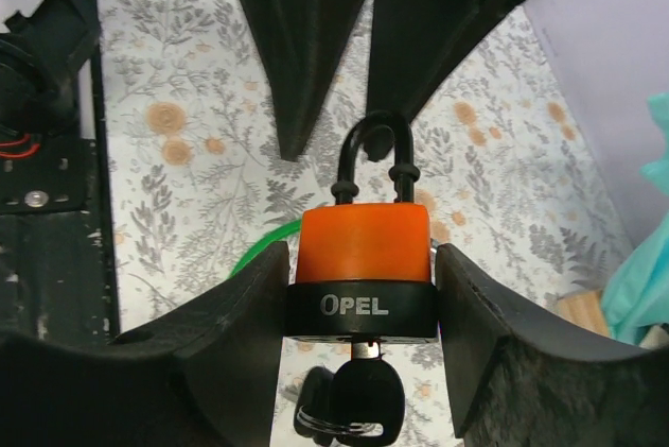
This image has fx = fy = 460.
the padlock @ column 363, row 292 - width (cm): 4.1
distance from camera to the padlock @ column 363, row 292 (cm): 13.2
